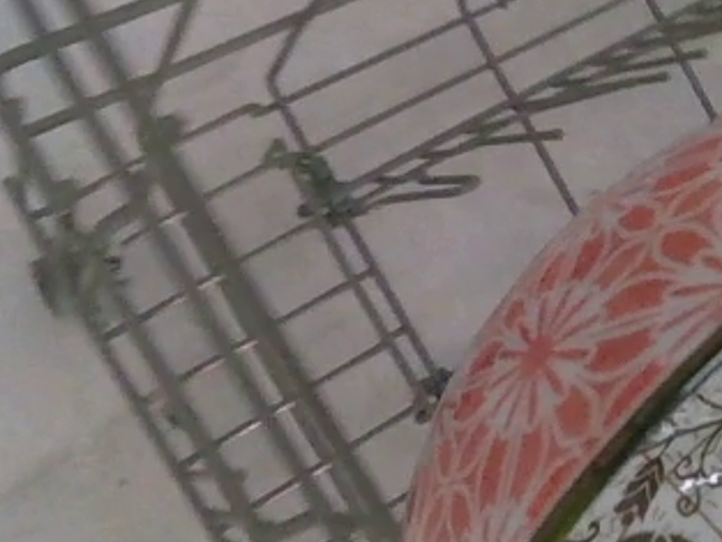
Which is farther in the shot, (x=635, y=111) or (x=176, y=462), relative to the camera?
(x=635, y=111)

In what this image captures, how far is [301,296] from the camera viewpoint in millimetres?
421

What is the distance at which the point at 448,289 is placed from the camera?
44.7 centimetres

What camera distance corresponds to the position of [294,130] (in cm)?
43.5

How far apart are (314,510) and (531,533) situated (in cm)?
35.1

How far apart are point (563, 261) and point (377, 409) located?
34.2cm

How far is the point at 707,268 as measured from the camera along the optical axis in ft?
0.215

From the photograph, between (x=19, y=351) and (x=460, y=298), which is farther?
(x=460, y=298)

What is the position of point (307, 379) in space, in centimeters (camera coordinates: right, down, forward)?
(-2.3, 4.8, 40.5)

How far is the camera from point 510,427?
72mm

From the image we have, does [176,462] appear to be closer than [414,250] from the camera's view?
Yes

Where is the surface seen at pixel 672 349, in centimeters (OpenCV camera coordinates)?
(2.2, 0.5, 6.2)

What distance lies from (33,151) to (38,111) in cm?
2.6

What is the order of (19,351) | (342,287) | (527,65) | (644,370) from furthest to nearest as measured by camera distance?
1. (527,65)
2. (342,287)
3. (19,351)
4. (644,370)

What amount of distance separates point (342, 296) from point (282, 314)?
0.031 m

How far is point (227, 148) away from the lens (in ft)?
1.397

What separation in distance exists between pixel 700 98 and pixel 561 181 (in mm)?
117

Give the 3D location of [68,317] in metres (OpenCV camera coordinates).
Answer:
(-0.122, 0.019, 0.388)

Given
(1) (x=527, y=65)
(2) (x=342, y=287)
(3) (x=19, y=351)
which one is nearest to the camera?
(3) (x=19, y=351)

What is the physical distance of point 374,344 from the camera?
425 mm

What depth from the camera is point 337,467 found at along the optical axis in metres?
0.406

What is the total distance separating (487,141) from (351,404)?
0.153 metres

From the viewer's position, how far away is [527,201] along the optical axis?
1.549ft
